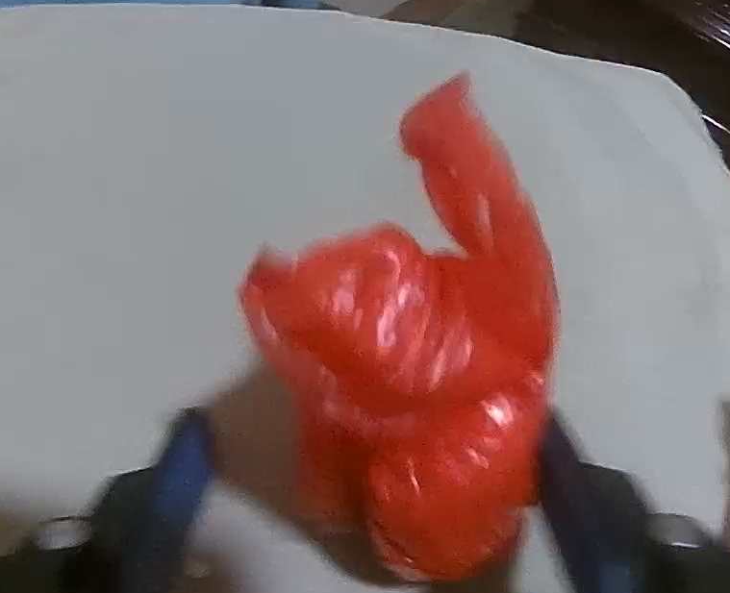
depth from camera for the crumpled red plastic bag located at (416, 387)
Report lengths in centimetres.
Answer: 8.8
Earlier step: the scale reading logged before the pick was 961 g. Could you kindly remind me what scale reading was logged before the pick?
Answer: 961 g
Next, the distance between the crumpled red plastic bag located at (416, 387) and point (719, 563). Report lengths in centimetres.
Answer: 5.3
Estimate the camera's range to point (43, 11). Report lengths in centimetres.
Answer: 22.1
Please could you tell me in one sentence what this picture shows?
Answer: It shows a glossy, bunched-up piece of red plastic over a whitish surface, with a gripper's dark fingers on either side of it.
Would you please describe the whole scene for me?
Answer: A shiny, crumpled piece of red plastic, which looks like a twisted bag, is in the middle of the view over a pale, whitish surface. Two dark gripper fingers, blurred, reach in from the lower left and lower right on either side of it. Beyond the edge of the pale surface, the background is mostly dark at the upper right.
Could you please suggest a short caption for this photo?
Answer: Crumpled red plastic between gripper fingers
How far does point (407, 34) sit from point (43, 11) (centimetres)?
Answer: 17.4
